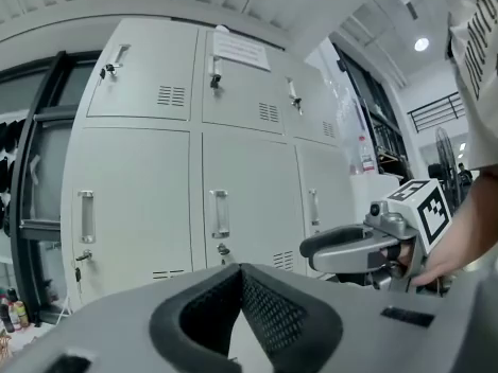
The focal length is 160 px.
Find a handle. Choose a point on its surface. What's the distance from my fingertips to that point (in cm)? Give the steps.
Where the fingertips would meet: pixel (248, 260), depth ≈ 11.0 cm
Handle: pixel (220, 231), depth ≈ 35.7 cm
Ahead = object depth − fingertip depth = 35.7 − 11.0 = 24.7 cm
Right of the fingertips ≈ -4.8 cm
Down from the fingertips ≈ 4.8 cm
Total distance = √(ahead² + right² + down²) = √(24.7² + (-4.8)² + 4.8²) = 25.6 cm
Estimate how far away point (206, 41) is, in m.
0.438
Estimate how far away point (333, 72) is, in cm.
163.1
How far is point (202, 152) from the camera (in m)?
0.374
